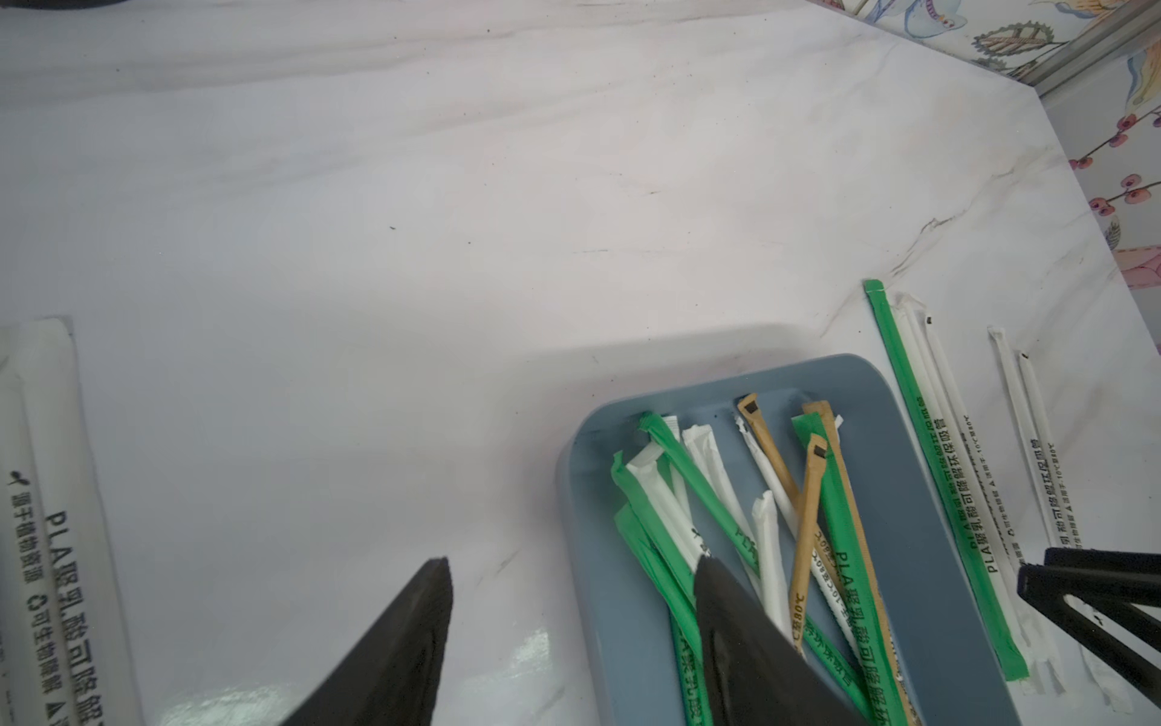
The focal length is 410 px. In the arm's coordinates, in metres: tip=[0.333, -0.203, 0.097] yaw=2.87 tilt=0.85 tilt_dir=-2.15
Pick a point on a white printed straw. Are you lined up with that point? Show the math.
White printed straw: at (824, 581)
Where the gripper would land if lowered vertically: (509, 550)
Offset right in the image: about 0.153 m
Offset up in the image: about -0.017 m
Image right, in the arm's axes = (cos(yaw), sin(yaw)) = (cos(2.87), sin(2.87)) = (-0.963, 0.268)
Image up, in the arm's axes = (-sin(yaw), cos(yaw)) = (-0.268, -0.963)
Move = offset right * image right + offset up * image up = 0.153 * (-0.963, 0.268) + (-0.017) * (-0.268, -0.963) = (-0.143, 0.057) m
Target = tip + move = (0.333, -0.203) + (-0.143, 0.057) = (0.190, -0.146) m
Distance to move = sqrt((-0.143)^2 + 0.057^2) = 0.154 m
Lined up (within 0.02 m)? 0.154 >= 0.02, so no
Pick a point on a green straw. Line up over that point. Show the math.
Green straw: at (1017, 674)
Where the gripper would land if lowered vertically: (509, 550)
Offset right in the image: about 0.303 m
Offset up in the image: about -0.071 m
Image right, in the arm's axes = (cos(yaw), sin(yaw)) = (cos(2.87), sin(2.87)) = (-0.963, 0.268)
Image up, in the arm's axes = (-sin(yaw), cos(yaw)) = (-0.268, -0.963)
Move = offset right * image right + offset up * image up = 0.303 * (-0.963, 0.268) + (-0.071) * (-0.268, -0.963) = (-0.273, 0.150) m
Target = tip + move = (0.333, -0.203) + (-0.273, 0.150) = (0.060, -0.053) m
Distance to move = sqrt((-0.273)^2 + 0.150^2) = 0.311 m
Already lined up (within 0.02 m)? 0.311 >= 0.02, so no
